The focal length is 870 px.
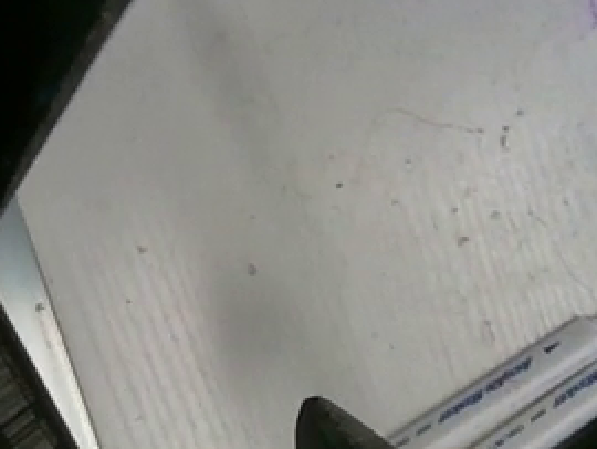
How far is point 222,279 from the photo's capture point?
0.939 ft

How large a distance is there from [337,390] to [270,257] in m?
0.048

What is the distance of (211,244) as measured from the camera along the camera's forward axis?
0.287m

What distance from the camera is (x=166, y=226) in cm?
28.8

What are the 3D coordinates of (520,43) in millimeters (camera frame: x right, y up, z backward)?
(65, 54, -283)

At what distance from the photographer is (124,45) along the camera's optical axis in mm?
290

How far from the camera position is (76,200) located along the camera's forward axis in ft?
0.951

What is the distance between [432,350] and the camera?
0.924ft

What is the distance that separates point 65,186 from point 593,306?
172 millimetres

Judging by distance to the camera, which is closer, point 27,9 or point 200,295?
point 27,9

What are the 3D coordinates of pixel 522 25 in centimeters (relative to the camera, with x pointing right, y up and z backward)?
(6.6, 5.9, -28.3)

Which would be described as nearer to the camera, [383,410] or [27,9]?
[27,9]

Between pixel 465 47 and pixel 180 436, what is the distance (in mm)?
153

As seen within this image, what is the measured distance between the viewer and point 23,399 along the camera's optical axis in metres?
0.111

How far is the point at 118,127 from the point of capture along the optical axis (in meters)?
0.290

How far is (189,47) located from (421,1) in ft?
0.240

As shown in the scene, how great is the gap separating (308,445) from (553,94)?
17.7cm

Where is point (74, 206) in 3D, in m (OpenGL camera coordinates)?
(-0.076, 0.006, -0.290)

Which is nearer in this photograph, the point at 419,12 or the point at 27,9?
the point at 27,9

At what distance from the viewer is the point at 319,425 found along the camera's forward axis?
13.1 centimetres

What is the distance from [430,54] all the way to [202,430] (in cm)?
14.0
